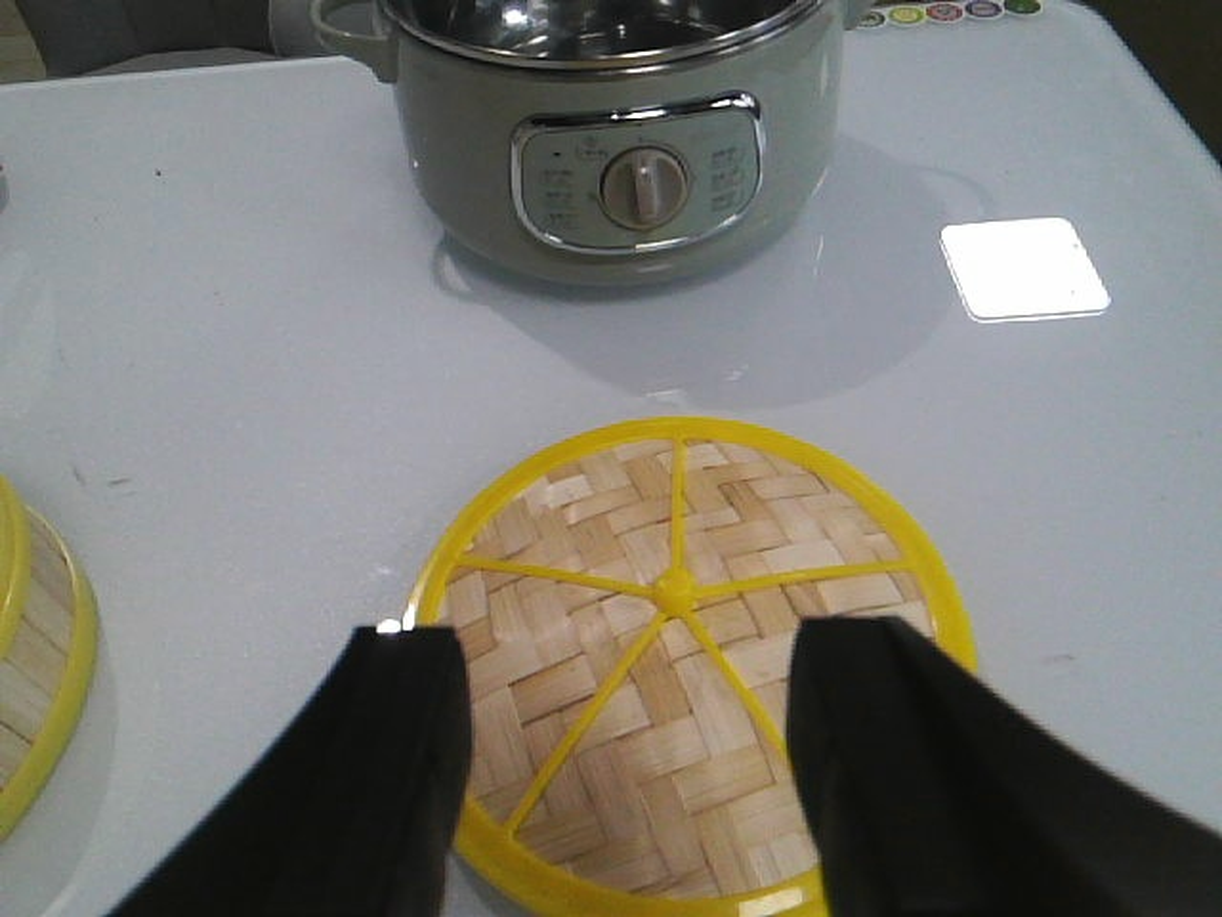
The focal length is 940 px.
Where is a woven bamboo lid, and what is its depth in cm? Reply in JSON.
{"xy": [625, 583], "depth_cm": 36.6}
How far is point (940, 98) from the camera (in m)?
0.63
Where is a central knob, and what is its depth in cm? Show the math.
Position in the image: (642, 191)
Edge pixels: (602, 188), (686, 188)
Apparent span = 686 − 602 = 84 px
True span ≈ 4.0 cm
Depth = focal length × true span ÷ apparent span = 940 × 4.0 ÷ 84 = 44.8 cm
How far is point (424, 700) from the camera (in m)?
0.10
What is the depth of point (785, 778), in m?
0.33
